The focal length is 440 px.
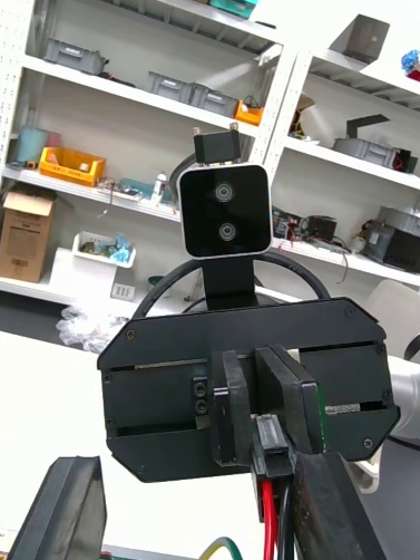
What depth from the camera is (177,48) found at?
91.04 inches

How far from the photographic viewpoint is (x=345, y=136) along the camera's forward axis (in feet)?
8.647

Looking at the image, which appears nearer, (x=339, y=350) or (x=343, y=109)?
(x=339, y=350)

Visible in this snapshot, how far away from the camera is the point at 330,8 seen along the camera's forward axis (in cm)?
235.7

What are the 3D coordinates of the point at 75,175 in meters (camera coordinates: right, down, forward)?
(-0.694, -0.538, 2.234)

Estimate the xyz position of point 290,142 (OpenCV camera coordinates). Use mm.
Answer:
(437, -752, 2366)

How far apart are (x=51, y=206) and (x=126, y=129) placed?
0.593 meters

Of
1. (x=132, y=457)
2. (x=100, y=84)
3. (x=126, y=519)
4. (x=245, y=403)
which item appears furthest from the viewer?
(x=100, y=84)

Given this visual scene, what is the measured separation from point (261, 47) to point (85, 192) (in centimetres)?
118.5

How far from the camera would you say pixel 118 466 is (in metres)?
0.662

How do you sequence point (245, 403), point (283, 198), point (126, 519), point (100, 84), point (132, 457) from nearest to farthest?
point (245, 403) → point (132, 457) → point (126, 519) → point (100, 84) → point (283, 198)

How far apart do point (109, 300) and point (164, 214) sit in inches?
22.40

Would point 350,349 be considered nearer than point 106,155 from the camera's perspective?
Yes

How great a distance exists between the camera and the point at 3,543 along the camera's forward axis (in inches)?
13.11

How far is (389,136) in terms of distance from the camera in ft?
8.821

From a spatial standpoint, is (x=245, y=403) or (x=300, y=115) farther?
(x=300, y=115)

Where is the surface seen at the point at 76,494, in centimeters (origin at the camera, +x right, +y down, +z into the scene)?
(-2.9, 4.7, 9.6)

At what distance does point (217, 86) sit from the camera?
2.404 m

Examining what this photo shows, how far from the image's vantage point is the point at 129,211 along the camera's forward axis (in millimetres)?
2562

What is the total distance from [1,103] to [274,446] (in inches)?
93.50

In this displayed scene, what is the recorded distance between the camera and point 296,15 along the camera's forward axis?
233.5 centimetres

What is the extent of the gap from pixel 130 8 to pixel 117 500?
230.1 centimetres

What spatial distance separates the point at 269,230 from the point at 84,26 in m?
2.483
